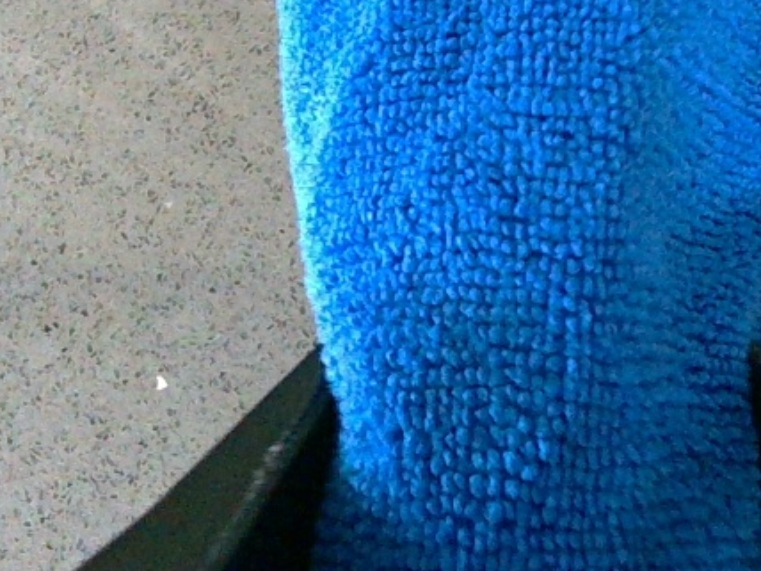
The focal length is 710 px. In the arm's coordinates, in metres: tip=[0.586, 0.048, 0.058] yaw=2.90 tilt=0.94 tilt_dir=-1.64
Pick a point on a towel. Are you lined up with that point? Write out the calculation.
Towel: pixel (557, 132)
Going straight down, the gripper lands at: (529, 362)
Error right in the picture ≈ 0.007 m
Error up in the picture ≈ 0.017 m
Picture right, in the arm's axes = (cos(yaw), sin(yaw)) = (cos(2.90), sin(2.90)) = (-0.971, 0.239)
Picture up, in the arm's axes = (-sin(yaw), cos(yaw)) = (-0.239, -0.971)
Move = error right × picture right + error up × picture up = 0.007 × (-0.971, 0.239) + 0.017 × (-0.239, -0.971) = (-0.011, -0.015) m
Goal = tip + move = (0.586, 0.048) + (-0.011, -0.015) = (0.575, 0.033) m
Distance to move = √((-0.011)² + (-0.015)²) = 0.019 m
Lined up (within 0.02 m)? 0.019 < 0.02, so yes
